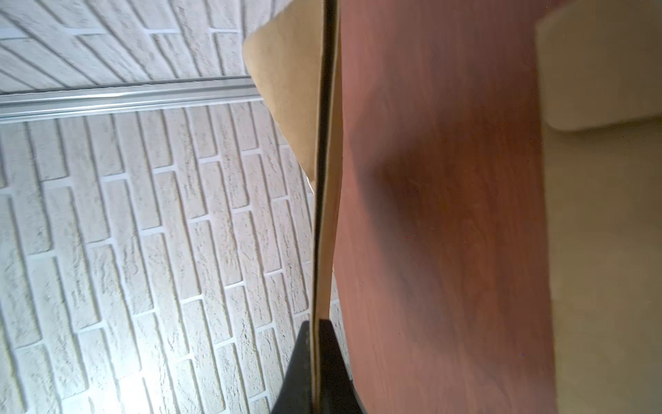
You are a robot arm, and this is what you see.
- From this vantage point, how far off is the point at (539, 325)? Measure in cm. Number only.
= 12.6
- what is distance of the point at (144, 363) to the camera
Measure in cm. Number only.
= 49.2
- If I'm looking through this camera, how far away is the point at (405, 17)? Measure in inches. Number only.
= 6.8
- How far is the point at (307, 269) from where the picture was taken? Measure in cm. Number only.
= 57.3
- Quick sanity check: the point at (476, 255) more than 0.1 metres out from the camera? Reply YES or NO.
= YES.
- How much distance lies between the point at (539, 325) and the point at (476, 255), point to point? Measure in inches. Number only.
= 1.7
